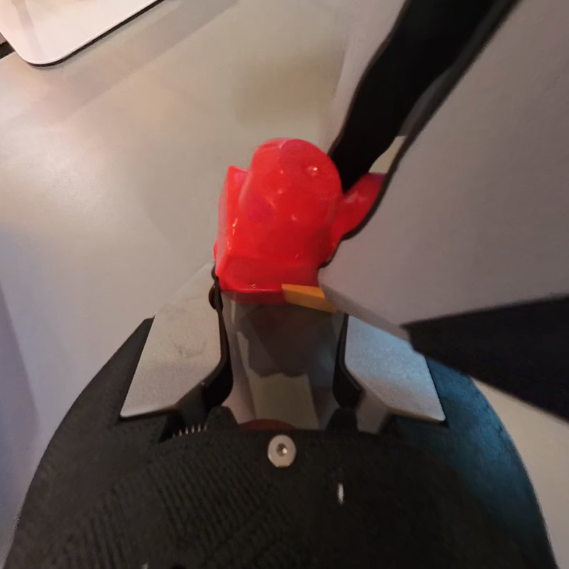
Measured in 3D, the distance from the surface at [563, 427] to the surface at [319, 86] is 27 cm.
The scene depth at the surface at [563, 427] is 13 cm.
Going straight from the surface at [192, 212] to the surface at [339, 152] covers 13 cm.
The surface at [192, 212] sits 17 cm from the camera.
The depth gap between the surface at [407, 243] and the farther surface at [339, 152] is 4 cm.
